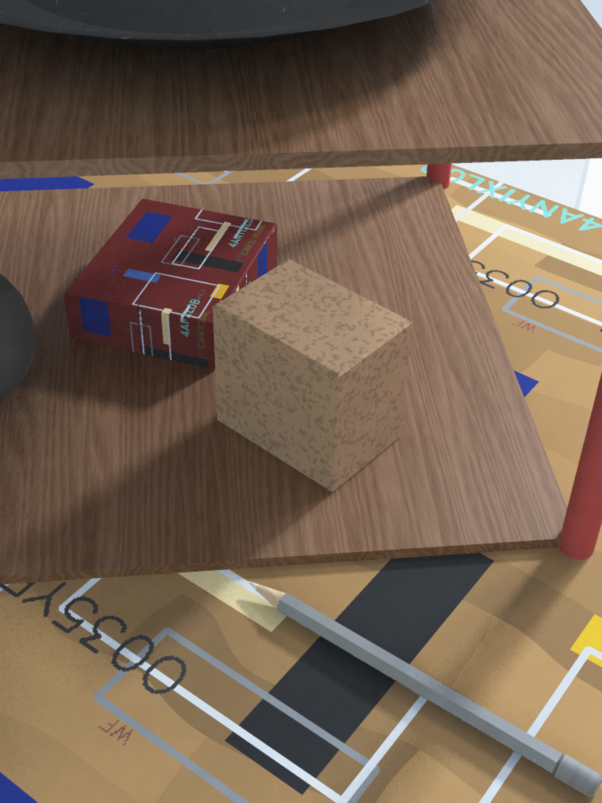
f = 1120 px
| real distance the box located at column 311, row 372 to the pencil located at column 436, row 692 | 12.5 cm |
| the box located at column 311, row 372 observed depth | 42.1 cm |
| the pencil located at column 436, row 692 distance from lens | 37.9 cm |
